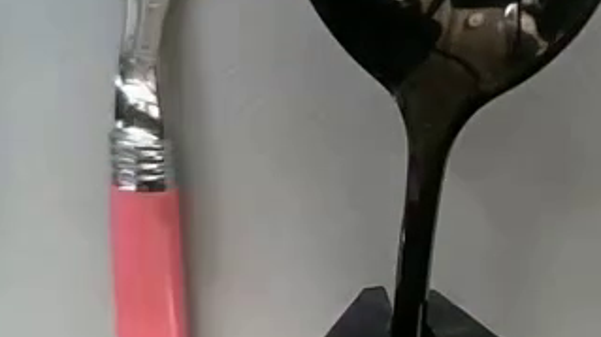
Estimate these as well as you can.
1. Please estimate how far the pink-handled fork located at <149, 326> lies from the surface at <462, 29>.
Around 8cm.
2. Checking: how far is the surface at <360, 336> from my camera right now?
Around 8cm.
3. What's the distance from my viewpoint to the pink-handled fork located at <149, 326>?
Around 12cm.
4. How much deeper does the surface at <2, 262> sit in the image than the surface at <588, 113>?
Around 6cm.
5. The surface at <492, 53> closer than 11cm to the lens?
Yes.
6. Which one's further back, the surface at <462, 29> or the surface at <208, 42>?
The surface at <208, 42>.
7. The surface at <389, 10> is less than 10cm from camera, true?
Yes.
